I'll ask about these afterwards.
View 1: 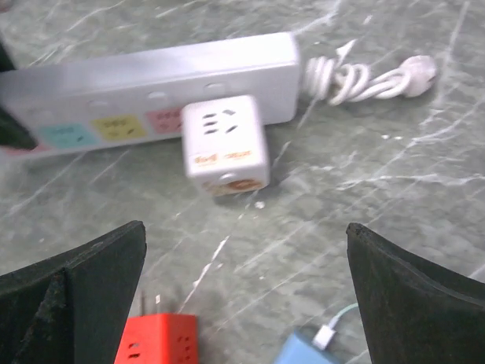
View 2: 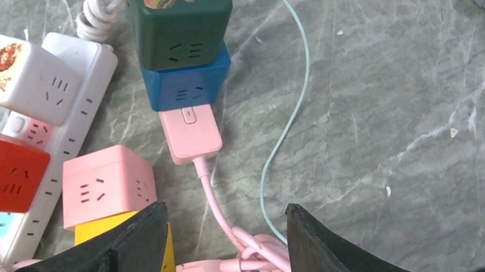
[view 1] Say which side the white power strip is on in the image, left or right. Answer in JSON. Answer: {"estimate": "left"}
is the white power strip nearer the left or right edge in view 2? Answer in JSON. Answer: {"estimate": "left"}
